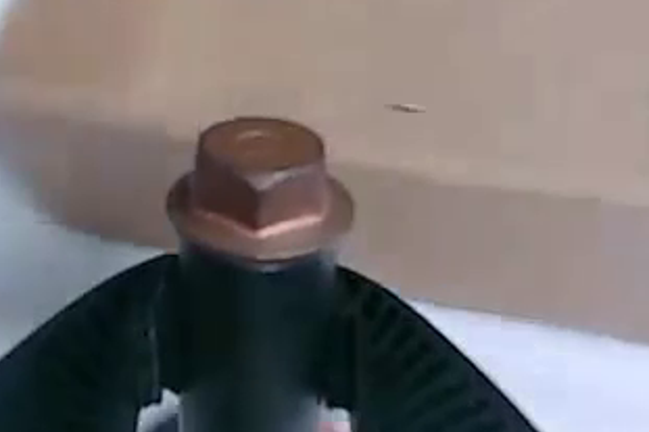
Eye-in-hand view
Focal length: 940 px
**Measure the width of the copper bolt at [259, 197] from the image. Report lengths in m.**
Measured across, the copper bolt at [259, 197] comes to 0.023 metres.

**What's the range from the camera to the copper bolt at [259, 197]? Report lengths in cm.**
The distance between the lens and the copper bolt at [259, 197] is 11.2 centimetres.

